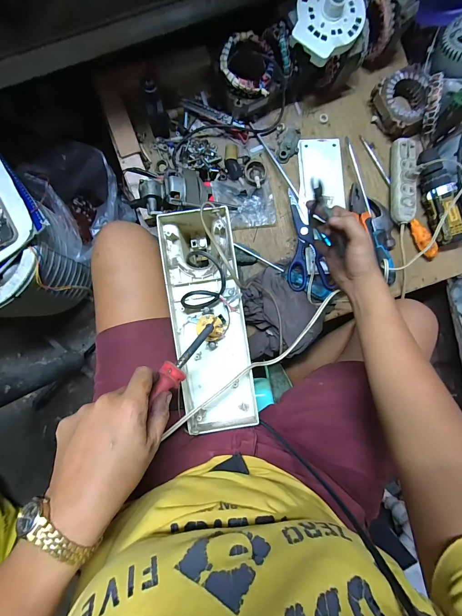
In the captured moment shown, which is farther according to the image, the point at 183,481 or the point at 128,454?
the point at 183,481

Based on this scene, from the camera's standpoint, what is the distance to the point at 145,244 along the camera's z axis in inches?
16.43

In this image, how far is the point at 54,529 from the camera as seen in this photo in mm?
200

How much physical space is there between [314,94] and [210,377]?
60.3cm

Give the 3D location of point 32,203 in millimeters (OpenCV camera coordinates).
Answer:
(-362, -190, 514)

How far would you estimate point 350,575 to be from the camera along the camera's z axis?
0.614 feet

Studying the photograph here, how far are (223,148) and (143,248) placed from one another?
1.028 feet

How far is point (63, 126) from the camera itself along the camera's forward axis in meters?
0.66

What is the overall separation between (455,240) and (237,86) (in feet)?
1.69

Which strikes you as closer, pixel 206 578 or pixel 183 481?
pixel 206 578

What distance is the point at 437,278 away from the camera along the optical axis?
0.61 meters

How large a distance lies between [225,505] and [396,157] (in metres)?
0.67

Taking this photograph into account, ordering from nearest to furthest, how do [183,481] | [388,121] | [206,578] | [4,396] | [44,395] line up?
[206,578]
[183,481]
[4,396]
[388,121]
[44,395]

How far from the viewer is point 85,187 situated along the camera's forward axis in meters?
0.65

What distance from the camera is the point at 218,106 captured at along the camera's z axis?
0.56m

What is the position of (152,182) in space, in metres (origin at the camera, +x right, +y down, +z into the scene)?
(-0.131, -0.208, 0.468)

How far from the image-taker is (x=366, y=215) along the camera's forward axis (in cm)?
56.6

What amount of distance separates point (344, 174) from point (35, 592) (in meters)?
0.73

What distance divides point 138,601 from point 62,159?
0.70 metres

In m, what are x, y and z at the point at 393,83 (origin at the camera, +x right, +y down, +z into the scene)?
(0.318, -0.439, 0.552)

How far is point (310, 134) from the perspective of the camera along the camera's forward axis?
23.00 inches

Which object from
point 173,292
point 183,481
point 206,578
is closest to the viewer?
point 206,578

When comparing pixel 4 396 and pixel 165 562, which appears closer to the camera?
pixel 165 562
